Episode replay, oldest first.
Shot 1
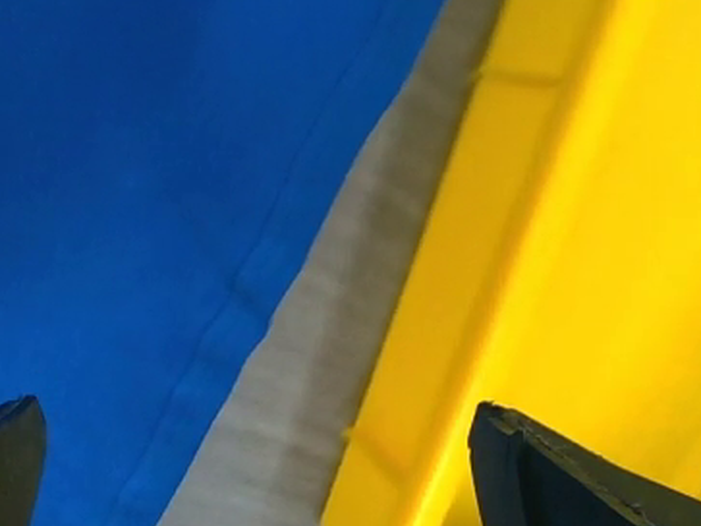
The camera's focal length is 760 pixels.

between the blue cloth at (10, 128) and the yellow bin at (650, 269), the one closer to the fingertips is the blue cloth.
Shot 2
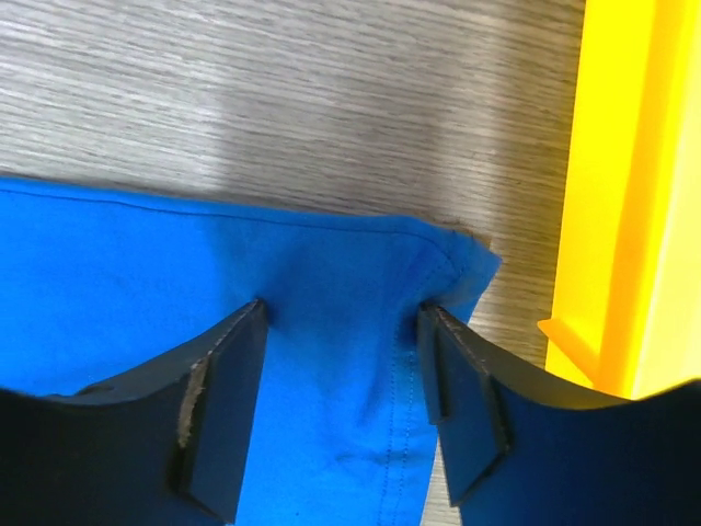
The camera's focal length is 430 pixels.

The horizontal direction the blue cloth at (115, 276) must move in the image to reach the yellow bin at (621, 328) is right.
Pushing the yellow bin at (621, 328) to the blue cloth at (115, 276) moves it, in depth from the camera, farther
